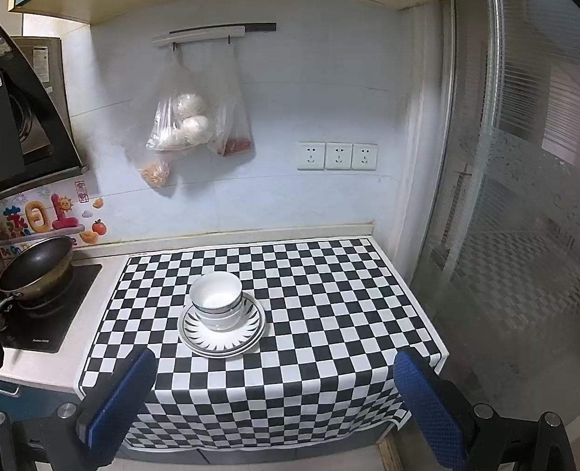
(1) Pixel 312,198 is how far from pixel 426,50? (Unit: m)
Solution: 0.665
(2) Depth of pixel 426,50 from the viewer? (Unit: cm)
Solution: 68.4
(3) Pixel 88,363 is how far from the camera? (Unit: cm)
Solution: 57.1
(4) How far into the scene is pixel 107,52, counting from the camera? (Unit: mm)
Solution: 667
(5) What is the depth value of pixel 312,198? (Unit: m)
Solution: 1.052
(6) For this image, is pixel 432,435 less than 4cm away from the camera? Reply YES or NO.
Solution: NO.
